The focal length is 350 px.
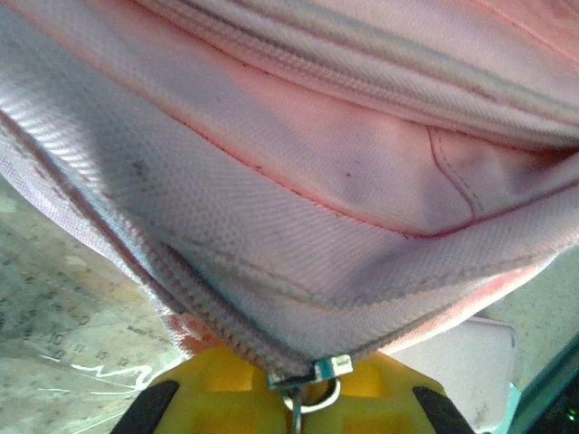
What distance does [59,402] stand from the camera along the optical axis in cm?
14.9

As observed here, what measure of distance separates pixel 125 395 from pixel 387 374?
14.6 cm

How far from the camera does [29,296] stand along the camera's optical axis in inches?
5.54

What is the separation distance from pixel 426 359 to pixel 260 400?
217 millimetres

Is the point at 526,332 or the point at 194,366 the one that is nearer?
the point at 194,366

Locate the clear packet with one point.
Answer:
[63, 347]

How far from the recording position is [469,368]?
0.880 ft

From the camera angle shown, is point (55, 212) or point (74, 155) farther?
point (55, 212)

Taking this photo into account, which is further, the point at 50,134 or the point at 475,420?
the point at 475,420

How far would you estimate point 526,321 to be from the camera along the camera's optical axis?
359 mm

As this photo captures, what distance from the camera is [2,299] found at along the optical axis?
136mm

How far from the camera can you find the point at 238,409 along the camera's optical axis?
5.8 centimetres

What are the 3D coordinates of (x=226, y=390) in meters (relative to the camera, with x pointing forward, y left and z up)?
(0.072, 0.013, -0.036)

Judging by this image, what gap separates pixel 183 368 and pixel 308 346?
2.6 cm

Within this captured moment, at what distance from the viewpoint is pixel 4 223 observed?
0.443 ft

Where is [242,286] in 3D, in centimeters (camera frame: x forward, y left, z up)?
(7.8, 1.0, -1.5)

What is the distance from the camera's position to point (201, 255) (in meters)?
0.077

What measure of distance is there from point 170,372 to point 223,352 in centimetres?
1.2
